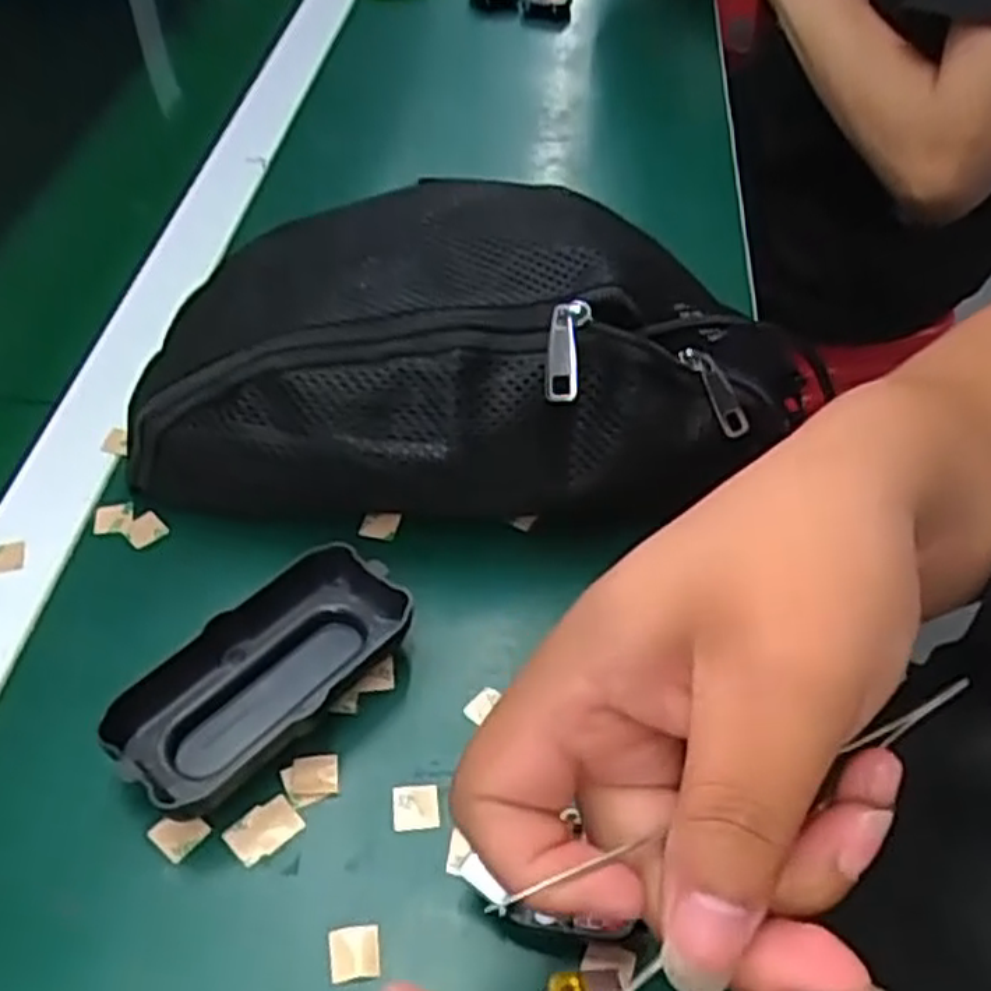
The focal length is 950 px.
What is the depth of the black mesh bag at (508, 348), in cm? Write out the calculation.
Edge pixels: (129, 400), (803, 405)
Real size ≈ 28.9 cm
Size in pixels = √((803 − 129)² + (405 − 400)²) = 674 px
Depth = focal length × real size / size in pixels = 950 × 28.9 / 674 = 40.7 cm
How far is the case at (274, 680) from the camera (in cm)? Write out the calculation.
Edge pixels: (131, 780), (381, 575)
Real size ≈ 11.7 cm
Size in pixels = √((381 − 131)² + (780 − 575)²) = 323 px
Depth = focal length × real size / size in pixels = 950 × 11.7 / 323 = 34.4 cm
